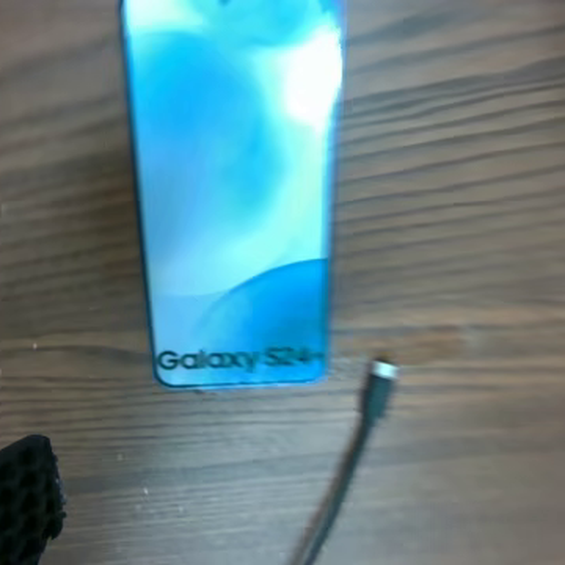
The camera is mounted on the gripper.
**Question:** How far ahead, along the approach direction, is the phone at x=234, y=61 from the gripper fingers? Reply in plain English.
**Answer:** Measured along the approach axis, the fingertips are short of the phone by 12.6 cm.

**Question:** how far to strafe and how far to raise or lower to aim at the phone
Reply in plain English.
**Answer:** Aligning the claw with the phone in the tool frame takes 2.4 cm left and 6.3 cm up.

